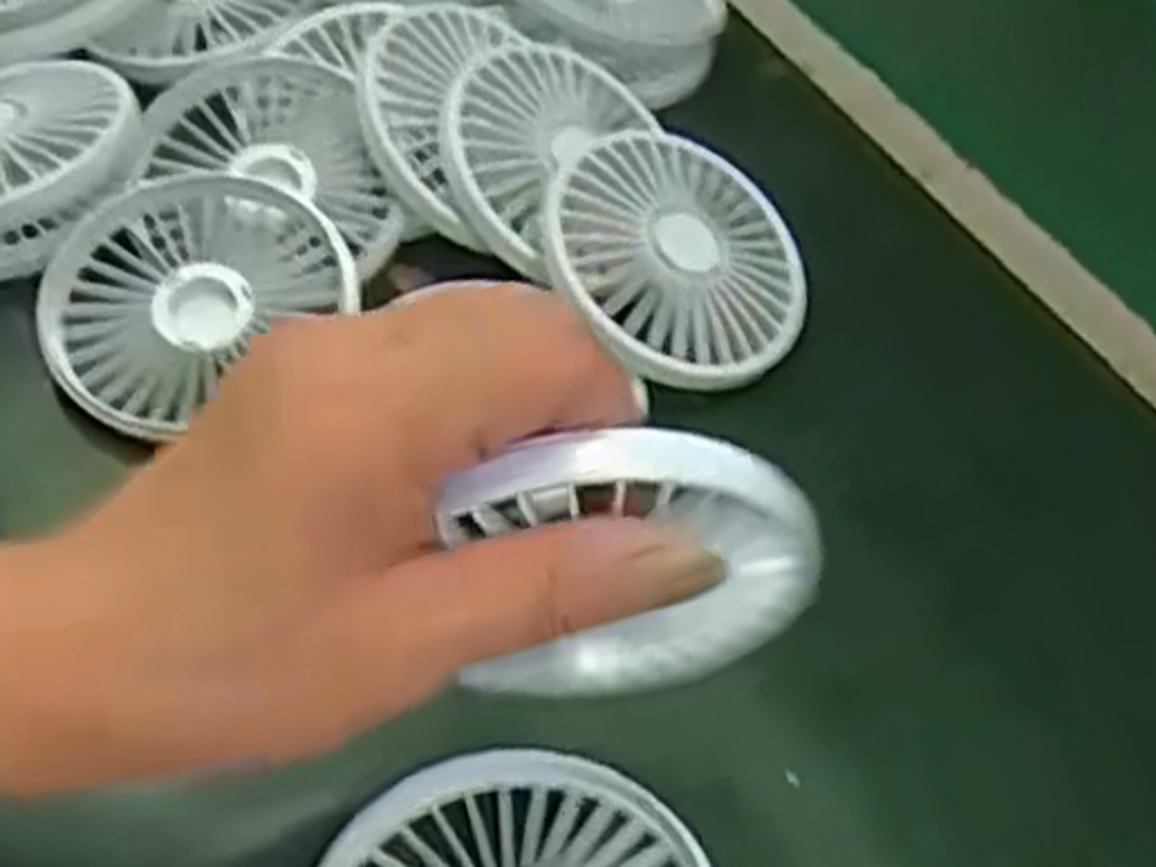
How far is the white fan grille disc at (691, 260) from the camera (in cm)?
43.9
